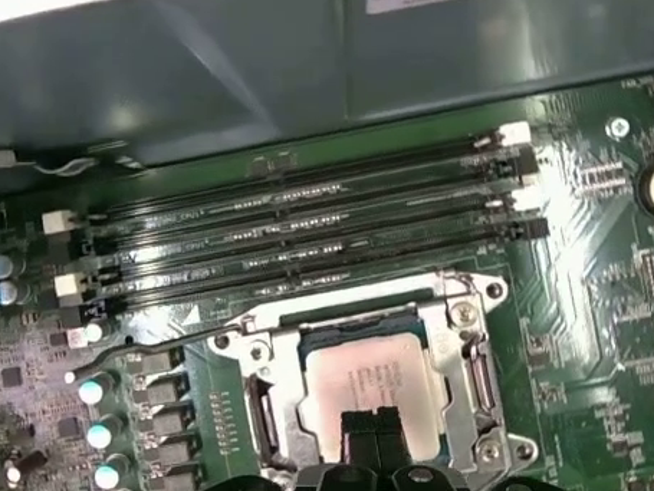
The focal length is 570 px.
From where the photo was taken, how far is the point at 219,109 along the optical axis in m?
0.144

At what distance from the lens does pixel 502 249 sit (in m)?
0.193

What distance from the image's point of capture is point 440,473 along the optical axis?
0.383 feet

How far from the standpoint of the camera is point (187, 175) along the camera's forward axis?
0.639ft

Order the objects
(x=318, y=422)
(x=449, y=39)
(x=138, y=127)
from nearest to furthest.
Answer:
(x=449, y=39) → (x=138, y=127) → (x=318, y=422)

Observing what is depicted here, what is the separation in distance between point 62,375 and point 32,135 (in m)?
0.094

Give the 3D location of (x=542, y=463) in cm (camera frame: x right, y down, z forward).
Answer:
(7.4, 7.4, 19.6)

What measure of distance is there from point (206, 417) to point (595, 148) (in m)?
0.162

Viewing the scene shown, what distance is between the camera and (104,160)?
18.7 centimetres

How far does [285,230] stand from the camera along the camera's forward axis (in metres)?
0.194

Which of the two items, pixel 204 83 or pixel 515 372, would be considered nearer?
pixel 204 83

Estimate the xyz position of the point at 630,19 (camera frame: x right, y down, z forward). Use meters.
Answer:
(0.068, -0.051, 0.122)

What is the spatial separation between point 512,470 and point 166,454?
116 mm

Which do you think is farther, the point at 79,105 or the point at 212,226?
the point at 212,226

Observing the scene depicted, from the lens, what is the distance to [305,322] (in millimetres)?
194

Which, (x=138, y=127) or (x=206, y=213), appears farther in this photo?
(x=206, y=213)

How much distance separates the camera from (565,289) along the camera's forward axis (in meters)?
0.193

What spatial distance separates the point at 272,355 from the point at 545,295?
9.5 cm

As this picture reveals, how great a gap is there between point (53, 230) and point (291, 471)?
0.357 ft

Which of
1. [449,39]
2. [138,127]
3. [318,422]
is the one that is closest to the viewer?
[449,39]

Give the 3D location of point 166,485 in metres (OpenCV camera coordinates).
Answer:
(-0.054, 0.080, 0.196)

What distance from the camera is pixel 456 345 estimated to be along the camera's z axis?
188 millimetres

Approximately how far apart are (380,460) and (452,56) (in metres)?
0.092
